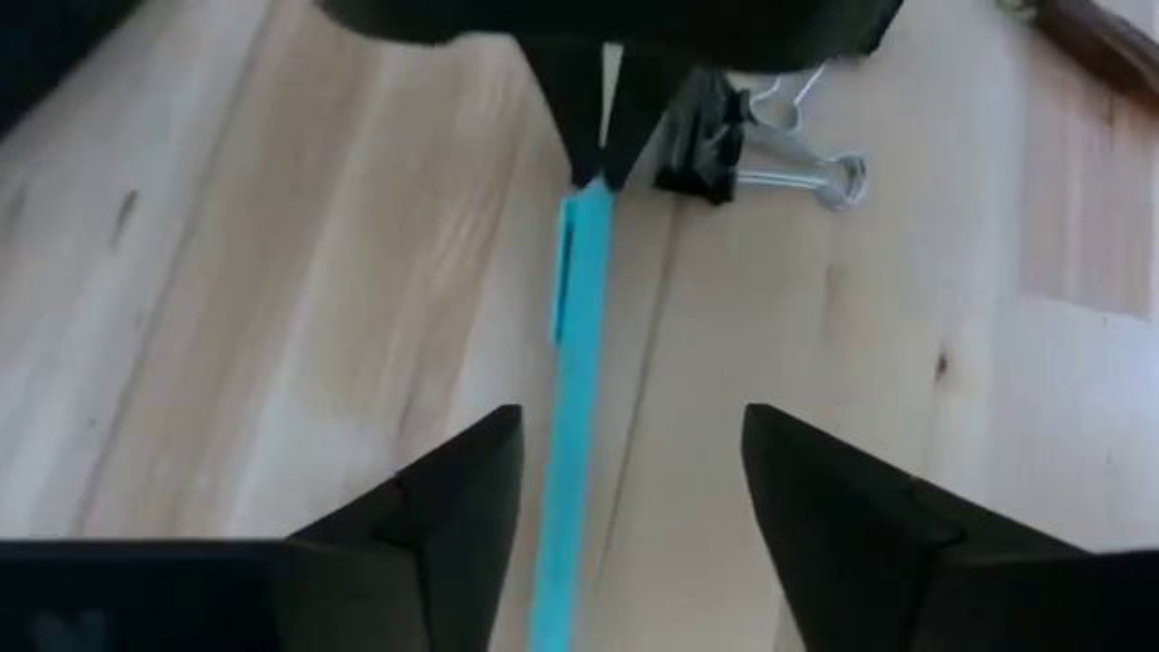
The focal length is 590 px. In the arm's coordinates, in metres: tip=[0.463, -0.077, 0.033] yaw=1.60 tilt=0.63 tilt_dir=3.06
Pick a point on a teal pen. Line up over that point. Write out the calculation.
Teal pen: pixel (574, 399)
Where the gripper would land: (614, 449)
Offset right in the picture ≈ -0.010 m
Offset up in the picture ≈ 0.011 m
Picture right, in the arm's axes = (cos(yaw), sin(yaw)) = (cos(1.60), sin(1.60)) = (-0.029, 1.000)
Picture up, in the arm's axes = (-sin(yaw), cos(yaw)) = (-1.000, -0.029)
Move = offset right × picture right + offset up × picture up = -0.010 × (-0.029, 1.000) + 0.011 × (-1.000, -0.029) = (-0.011, -0.010) m
Goal = tip + move = (0.463, -0.077) + (-0.011, -0.010) = (0.452, -0.087) m
Distance to move = √((-0.011)² + (-0.010)²) = 0.015 m
Lined up before moving (within 0.02 m)? 0.015 < 0.02, so yes
